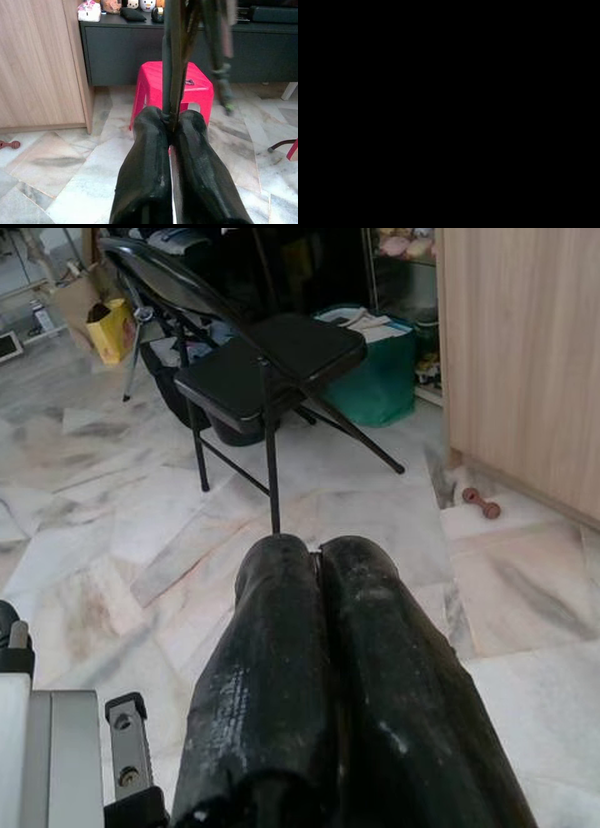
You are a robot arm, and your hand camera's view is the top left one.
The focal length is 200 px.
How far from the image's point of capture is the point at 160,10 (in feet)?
3.225

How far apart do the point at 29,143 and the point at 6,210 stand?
34.9 centimetres

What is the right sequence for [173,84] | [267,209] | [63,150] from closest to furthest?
[173,84] < [267,209] < [63,150]

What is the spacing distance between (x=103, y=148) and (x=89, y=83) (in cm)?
37.4

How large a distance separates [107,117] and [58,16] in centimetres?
65.0

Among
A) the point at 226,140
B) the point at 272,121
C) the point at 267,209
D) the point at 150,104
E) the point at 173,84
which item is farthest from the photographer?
the point at 272,121

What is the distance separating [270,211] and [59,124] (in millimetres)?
1096

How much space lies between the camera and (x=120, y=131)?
1156 millimetres

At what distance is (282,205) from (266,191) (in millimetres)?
79

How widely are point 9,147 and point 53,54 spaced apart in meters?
0.567

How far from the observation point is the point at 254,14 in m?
1.169

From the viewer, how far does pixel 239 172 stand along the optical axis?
39.14 inches

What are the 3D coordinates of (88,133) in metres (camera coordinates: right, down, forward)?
(-0.343, 0.121, 1.123)

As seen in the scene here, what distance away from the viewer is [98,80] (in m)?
1.110

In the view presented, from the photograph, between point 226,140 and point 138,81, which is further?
point 226,140

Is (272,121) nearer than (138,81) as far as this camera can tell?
No

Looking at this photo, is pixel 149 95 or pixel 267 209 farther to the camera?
pixel 267 209

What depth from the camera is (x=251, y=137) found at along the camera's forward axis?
119.4cm

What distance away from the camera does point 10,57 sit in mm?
799

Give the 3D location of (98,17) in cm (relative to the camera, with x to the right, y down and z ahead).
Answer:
(-23.8, -44.6, 92.3)

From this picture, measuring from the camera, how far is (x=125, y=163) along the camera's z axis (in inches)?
2.72

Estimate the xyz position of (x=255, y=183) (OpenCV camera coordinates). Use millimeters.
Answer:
(519, 352, 949)

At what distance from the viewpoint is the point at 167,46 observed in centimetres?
6.9
